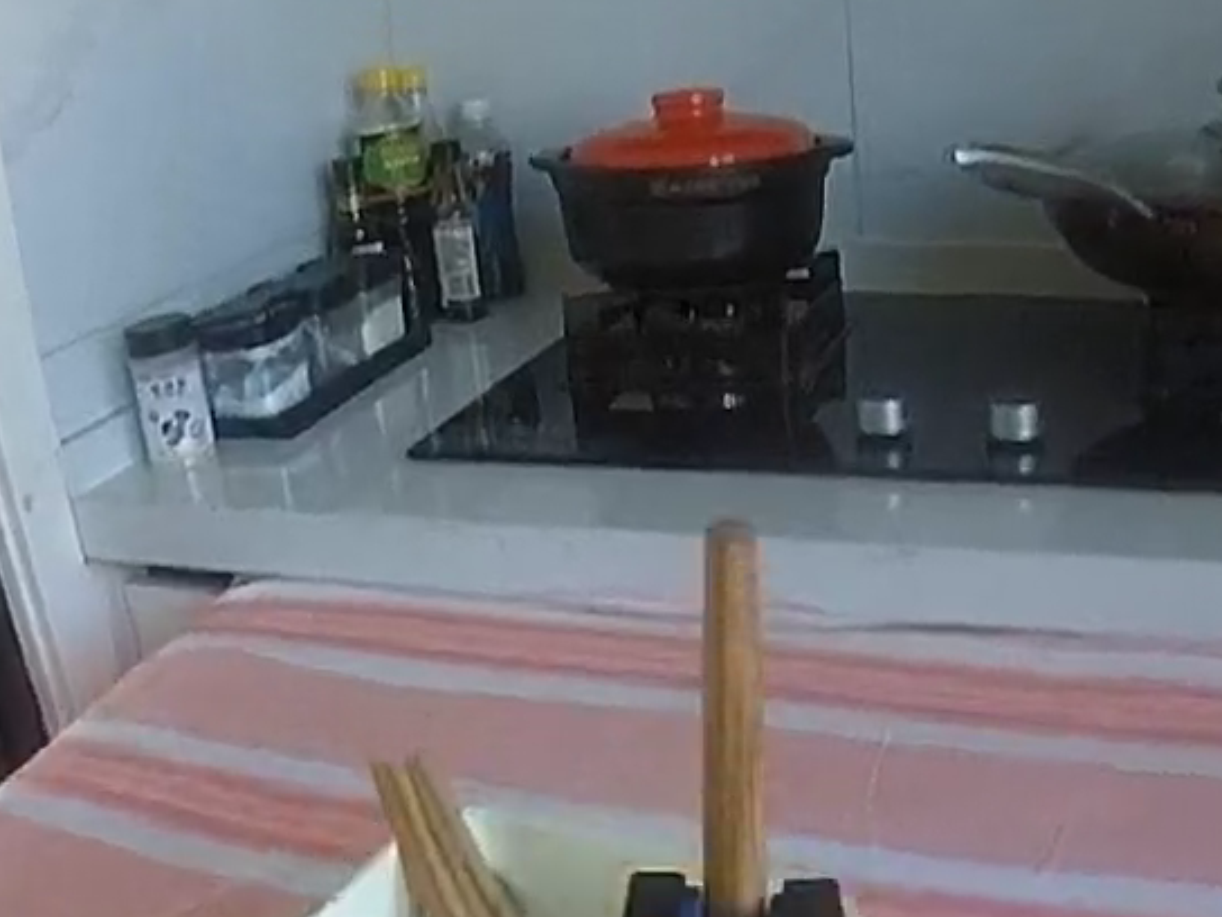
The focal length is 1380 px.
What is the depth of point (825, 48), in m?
1.240
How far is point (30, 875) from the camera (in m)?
0.618
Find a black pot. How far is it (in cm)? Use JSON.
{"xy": [641, 223], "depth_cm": 100.4}
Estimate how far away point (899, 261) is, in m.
1.300
